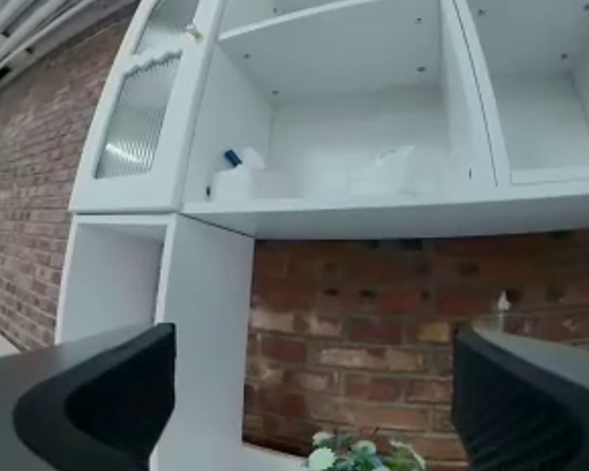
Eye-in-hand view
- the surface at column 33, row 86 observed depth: 1.6 m
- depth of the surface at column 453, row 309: 0.5 m
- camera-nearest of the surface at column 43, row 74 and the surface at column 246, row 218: the surface at column 246, row 218
